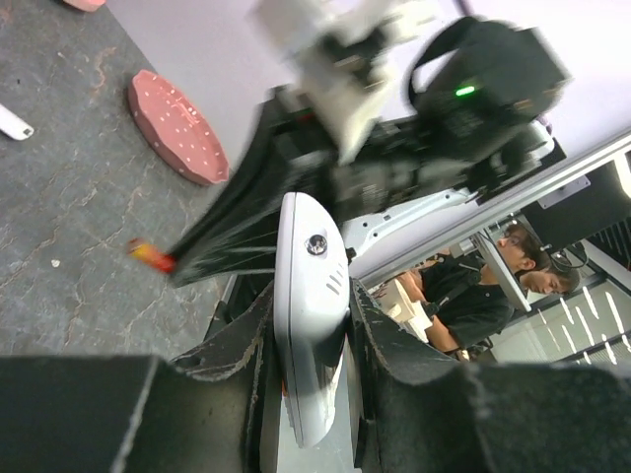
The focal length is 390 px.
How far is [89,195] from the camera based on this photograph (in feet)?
1.19

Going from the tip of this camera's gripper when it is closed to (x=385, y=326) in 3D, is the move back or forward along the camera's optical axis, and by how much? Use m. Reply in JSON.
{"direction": "back", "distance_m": 0.052}

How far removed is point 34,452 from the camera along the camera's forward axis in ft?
0.10

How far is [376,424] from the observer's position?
0.222 feet

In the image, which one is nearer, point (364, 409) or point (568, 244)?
point (364, 409)

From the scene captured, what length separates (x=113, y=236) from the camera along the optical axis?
366 mm

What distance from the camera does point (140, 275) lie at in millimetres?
370

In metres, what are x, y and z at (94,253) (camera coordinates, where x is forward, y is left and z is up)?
(0.333, 0.198, -0.014)

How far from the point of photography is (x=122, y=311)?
1.078 ft

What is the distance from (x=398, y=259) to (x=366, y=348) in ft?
2.61

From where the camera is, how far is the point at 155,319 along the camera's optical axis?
357 millimetres

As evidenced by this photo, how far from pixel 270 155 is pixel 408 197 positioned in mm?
100

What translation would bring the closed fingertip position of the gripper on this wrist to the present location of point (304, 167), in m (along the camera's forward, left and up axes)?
(0.038, 0.006, 0.053)

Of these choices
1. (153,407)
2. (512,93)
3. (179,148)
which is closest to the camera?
(153,407)

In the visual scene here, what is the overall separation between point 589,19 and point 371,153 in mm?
704

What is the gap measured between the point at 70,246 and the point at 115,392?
340 mm

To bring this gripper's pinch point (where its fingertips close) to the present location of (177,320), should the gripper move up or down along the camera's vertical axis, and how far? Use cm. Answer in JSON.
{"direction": "down", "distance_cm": 6.4}

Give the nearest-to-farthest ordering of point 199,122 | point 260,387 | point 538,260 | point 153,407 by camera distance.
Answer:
point 153,407
point 260,387
point 199,122
point 538,260

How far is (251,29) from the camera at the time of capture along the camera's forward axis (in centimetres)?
66.9

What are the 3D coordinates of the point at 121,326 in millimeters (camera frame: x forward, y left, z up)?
(319, 166, -74)

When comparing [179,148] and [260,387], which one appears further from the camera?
[179,148]

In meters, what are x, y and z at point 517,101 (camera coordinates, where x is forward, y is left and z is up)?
(0.179, -0.091, 0.063)

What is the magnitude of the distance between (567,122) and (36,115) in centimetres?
85.0

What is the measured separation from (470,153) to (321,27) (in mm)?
115

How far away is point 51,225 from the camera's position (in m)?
0.31

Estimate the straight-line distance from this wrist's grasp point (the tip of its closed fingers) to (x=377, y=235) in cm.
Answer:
35.9

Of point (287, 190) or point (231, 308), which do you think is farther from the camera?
point (231, 308)
